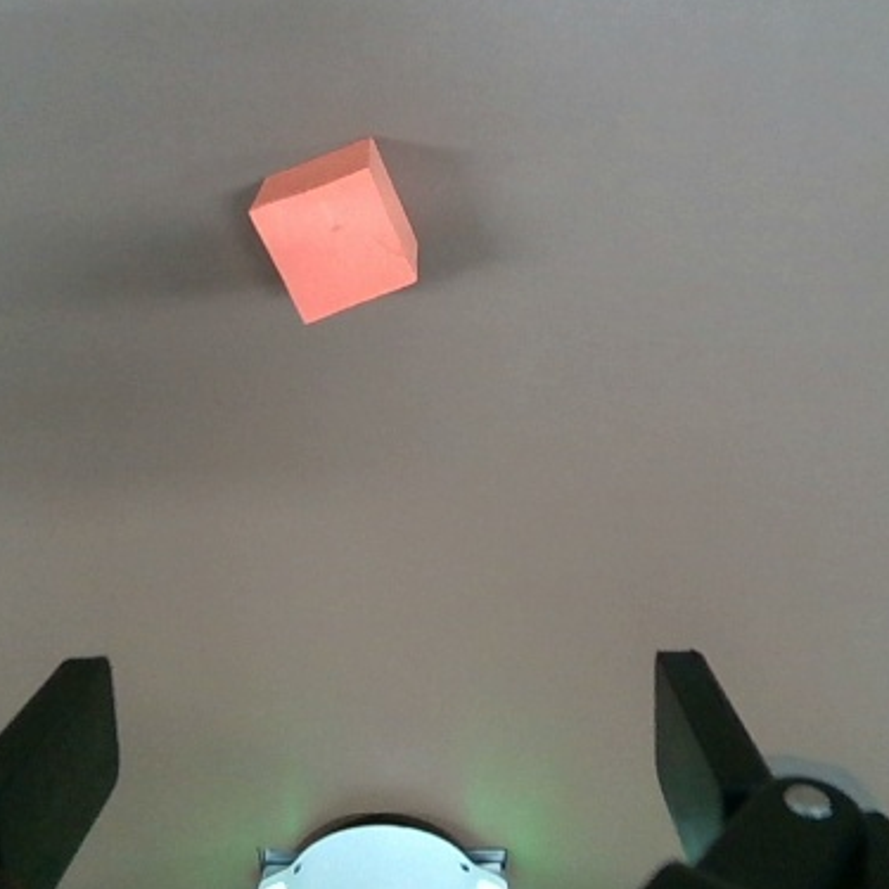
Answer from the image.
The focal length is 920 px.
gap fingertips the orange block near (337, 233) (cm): 29
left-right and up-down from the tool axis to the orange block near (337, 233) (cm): 4 to the left / 7 up
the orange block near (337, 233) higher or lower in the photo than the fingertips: higher
